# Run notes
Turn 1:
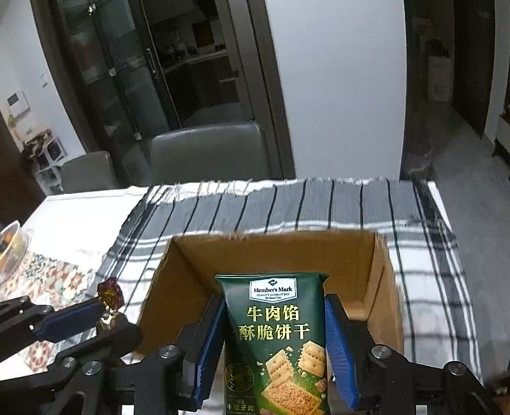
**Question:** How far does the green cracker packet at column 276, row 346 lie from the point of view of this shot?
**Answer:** 101 millimeters.

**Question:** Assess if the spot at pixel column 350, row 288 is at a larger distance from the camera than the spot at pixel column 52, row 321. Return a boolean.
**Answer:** True

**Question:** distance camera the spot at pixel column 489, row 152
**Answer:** 1660 millimeters.

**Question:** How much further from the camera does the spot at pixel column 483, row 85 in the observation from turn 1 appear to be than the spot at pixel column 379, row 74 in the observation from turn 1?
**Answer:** 621 millimeters.

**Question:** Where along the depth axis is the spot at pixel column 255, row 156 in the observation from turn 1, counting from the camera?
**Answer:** 653 millimeters.

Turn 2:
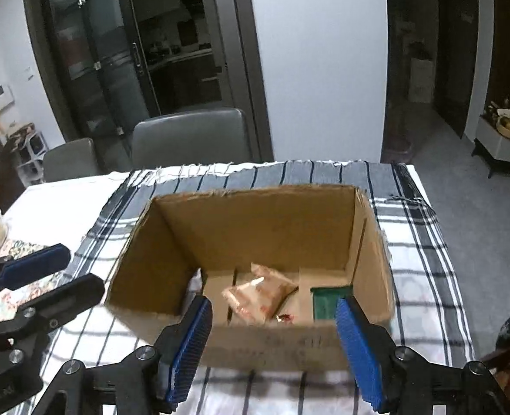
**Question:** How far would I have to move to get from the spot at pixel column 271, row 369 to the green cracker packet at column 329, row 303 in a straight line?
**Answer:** 104 millimeters.

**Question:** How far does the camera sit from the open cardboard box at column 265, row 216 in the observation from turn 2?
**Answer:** 297 millimeters.

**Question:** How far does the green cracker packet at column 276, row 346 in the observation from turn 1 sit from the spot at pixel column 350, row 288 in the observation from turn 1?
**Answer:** 248 millimeters.

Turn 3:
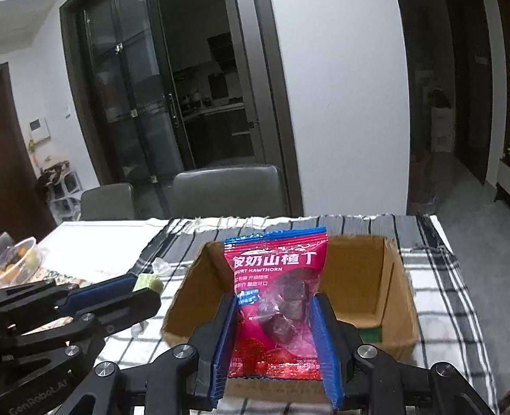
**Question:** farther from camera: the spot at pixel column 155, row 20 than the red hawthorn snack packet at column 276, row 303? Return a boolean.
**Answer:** True

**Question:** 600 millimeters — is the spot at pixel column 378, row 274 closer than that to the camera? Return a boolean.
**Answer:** True

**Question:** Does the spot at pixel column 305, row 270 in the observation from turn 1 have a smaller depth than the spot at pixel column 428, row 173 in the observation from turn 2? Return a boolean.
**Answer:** True

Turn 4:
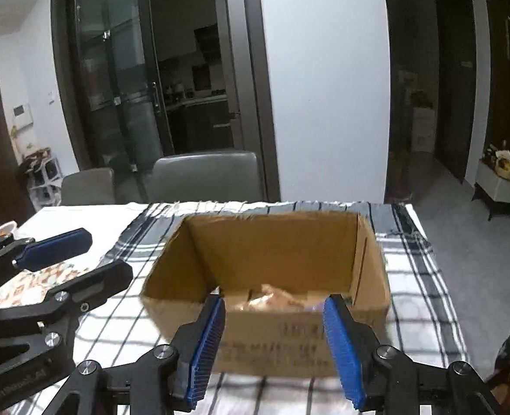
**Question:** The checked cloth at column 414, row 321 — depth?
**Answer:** 314 millimeters.

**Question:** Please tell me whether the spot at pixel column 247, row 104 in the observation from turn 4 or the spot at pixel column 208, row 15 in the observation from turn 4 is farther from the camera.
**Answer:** The spot at pixel column 208, row 15 in the observation from turn 4.

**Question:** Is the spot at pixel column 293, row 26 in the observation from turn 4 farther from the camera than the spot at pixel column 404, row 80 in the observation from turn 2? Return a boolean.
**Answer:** False

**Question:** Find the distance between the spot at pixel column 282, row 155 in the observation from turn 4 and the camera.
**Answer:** 1432 millimeters.

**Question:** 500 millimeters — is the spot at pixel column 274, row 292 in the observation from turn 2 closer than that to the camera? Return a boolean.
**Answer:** True

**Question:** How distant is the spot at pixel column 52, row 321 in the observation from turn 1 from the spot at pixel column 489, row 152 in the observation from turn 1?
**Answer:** 2727 millimeters.

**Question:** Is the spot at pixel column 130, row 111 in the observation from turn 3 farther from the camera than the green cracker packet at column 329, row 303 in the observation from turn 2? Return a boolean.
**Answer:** True

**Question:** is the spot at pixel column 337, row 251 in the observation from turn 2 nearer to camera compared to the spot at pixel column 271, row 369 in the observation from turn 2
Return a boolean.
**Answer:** False

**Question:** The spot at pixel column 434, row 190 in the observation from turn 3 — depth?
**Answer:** 2048 millimeters.

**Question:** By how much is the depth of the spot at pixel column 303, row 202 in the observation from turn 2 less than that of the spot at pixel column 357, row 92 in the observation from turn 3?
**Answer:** 855 millimeters.

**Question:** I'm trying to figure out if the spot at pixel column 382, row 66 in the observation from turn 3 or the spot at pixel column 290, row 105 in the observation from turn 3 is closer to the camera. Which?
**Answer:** The spot at pixel column 382, row 66 in the observation from turn 3.

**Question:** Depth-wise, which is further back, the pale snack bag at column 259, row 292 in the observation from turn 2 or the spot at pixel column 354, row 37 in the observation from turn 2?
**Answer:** The spot at pixel column 354, row 37 in the observation from turn 2.

